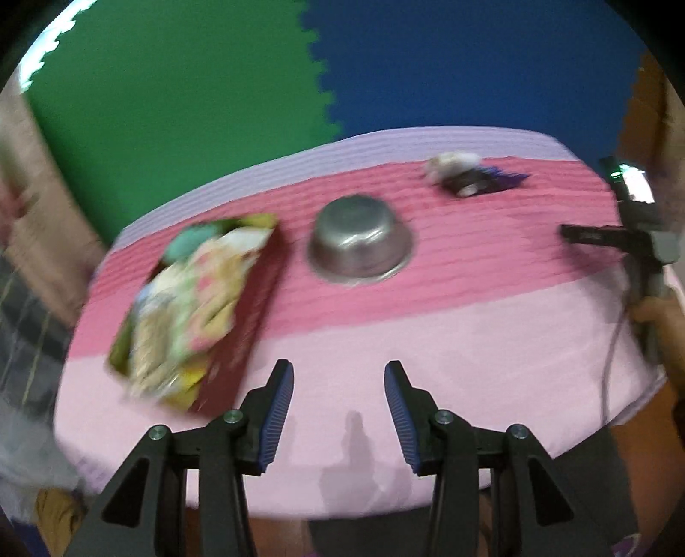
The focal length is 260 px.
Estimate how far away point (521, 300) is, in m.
0.211
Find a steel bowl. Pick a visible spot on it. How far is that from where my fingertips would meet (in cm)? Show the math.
Where the fingertips would meet: pixel (337, 362), depth ≈ 13.1 cm
Steel bowl: pixel (360, 242), depth ≈ 24.9 cm
Ahead = object depth − fingertip depth = 24.9 − 13.1 = 11.8 cm
Right of the fingertips ≈ 2.2 cm
Down from the fingertips ≈ -8.4 cm
Total distance = √(ahead² + right² + down²) = √(11.8² + 2.2² + (-8.4)²) = 14.7 cm
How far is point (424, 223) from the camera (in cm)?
29.8
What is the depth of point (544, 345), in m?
0.180
